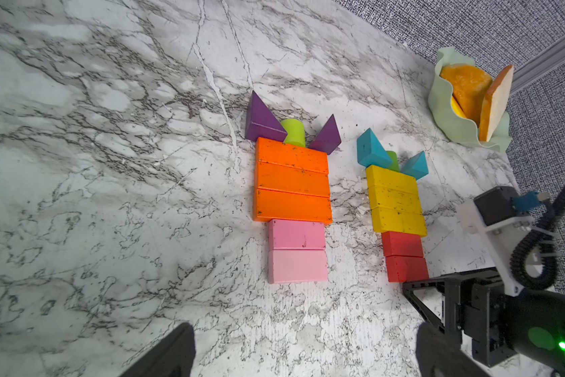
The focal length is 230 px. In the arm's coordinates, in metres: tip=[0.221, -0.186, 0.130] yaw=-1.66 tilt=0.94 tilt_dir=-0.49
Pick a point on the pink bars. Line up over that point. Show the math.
Pink bars: pixel (297, 254)
Where the gripper would land: (234, 316)
Offset right in the image ≈ 0.054 m
Offset up in the image ≈ 0.052 m
Image right, in the arm's axes = (cos(yaw), sin(yaw)) = (cos(-1.66), sin(-1.66)) = (-0.089, -0.996)
Image up, in the arm's axes = (-sin(yaw), cos(yaw)) = (0.996, -0.089)
Move = offset right × image right + offset up × image up = 0.054 × (-0.089, -0.996) + 0.052 × (0.996, -0.089) = (0.047, -0.058) m
Goal = tip + move = (0.221, -0.186) + (0.047, -0.058) = (0.268, -0.244) m
Distance to move = √(0.047² + (-0.058)²) = 0.075 m
Lined up already (within 0.02 m)? 0.075 ≥ 0.02, so no
